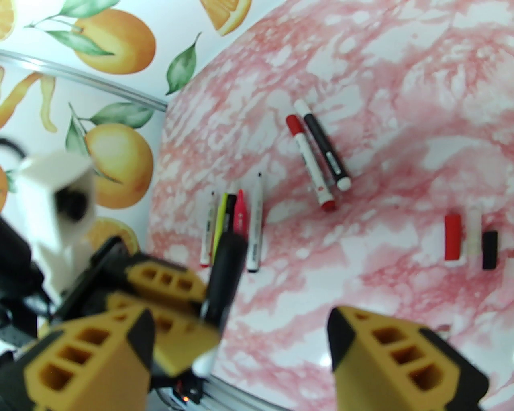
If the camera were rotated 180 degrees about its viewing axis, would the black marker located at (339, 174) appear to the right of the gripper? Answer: no
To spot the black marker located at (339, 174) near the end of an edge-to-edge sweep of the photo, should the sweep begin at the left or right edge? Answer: left
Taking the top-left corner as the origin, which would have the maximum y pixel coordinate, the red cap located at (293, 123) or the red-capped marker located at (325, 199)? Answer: the red-capped marker
